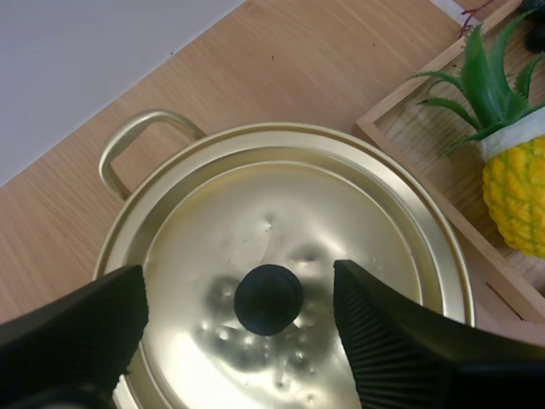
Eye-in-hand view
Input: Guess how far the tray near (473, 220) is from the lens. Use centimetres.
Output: 21.2
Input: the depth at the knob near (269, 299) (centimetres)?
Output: 12.6
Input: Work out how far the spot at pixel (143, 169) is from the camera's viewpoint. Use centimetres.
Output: 24.9
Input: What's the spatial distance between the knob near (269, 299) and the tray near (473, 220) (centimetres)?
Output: 15.8
